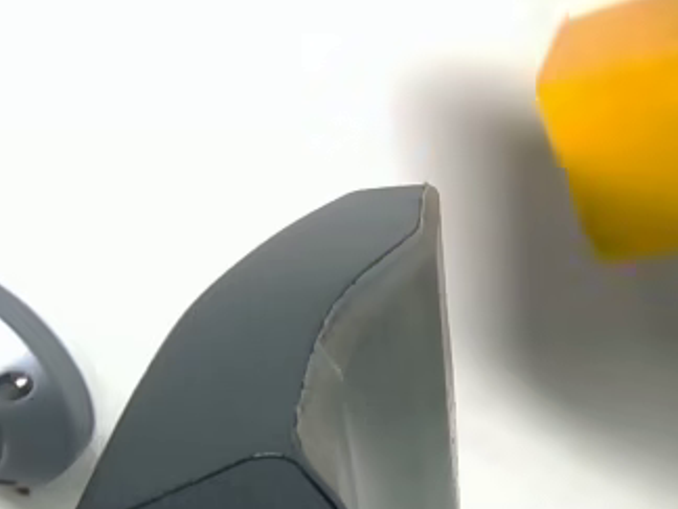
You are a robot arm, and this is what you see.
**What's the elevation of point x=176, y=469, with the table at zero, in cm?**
13.7cm

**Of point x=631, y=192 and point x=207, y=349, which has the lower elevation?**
Point x=631, y=192

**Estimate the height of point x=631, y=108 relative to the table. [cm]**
4.0cm

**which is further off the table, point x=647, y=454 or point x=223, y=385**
Point x=223, y=385

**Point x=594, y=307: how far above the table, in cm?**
0.0cm

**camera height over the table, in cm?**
18.1cm

